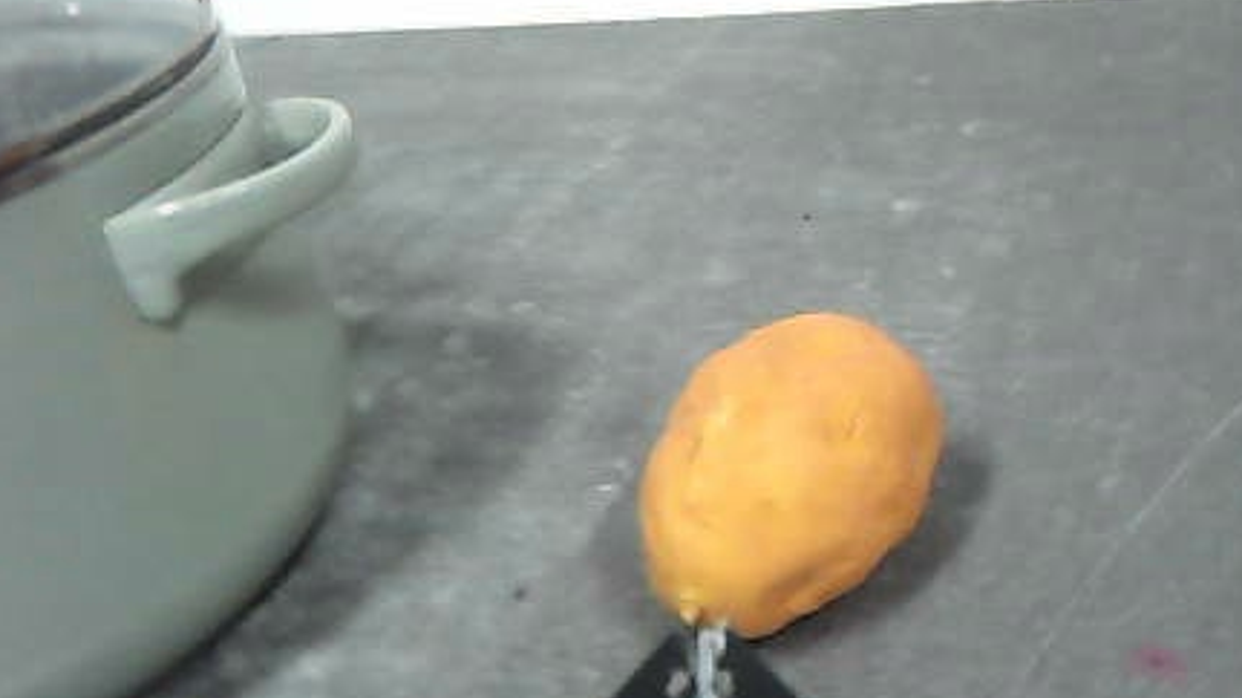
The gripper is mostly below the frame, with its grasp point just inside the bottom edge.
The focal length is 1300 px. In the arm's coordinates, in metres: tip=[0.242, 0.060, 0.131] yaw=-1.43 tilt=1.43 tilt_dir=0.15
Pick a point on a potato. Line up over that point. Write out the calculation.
Potato: pixel (793, 465)
Spot straight below the gripper: below the image
Offset right in the image: about 0.015 m
Offset up in the image: about 0.141 m
Image right, in the arm's axes = (cos(yaw), sin(yaw)) = (cos(-1.43), sin(-1.43)) = (0.140, -0.990)
Image up, in the arm's axes = (-sin(yaw), cos(yaw)) = (0.990, 0.140)
Move = offset right * image right + offset up * image up = 0.015 * (0.140, -0.990) + 0.141 * (0.990, 0.140) = (0.142, 0.005) m
Goal = tip + move = (0.242, 0.060) + (0.142, 0.005) = (0.384, 0.065) m
Length of the move = sqrt(0.142^2 + 0.005^2) = 0.142 m
Already lined up (within 0.02 m)? 0.142 >= 0.02, so no
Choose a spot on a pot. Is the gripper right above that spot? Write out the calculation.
Pot: pixel (21, 422)
Spot straight below the gripper: below the image
Offset right in the image: about -0.142 m
Offset up in the image: about 0.127 m
Image right, in the arm's axes = (cos(yaw), sin(yaw)) = (cos(-1.43), sin(-1.43)) = (0.140, -0.990)
Image up, in the arm's axes = (-sin(yaw), cos(yaw)) = (0.990, 0.140)
Move = offset right * image right + offset up * image up = -0.142 * (0.140, -0.990) + 0.127 * (0.990, 0.140) = (0.106, 0.158) m
Goal = tip + move = (0.242, 0.060) + (0.106, 0.158) = (0.348, 0.218) m
Length of the move = sqrt(0.106^2 + 0.158^2) = 0.190 m
Lined up (within 0.02 m)? 0.190 >= 0.02, so no
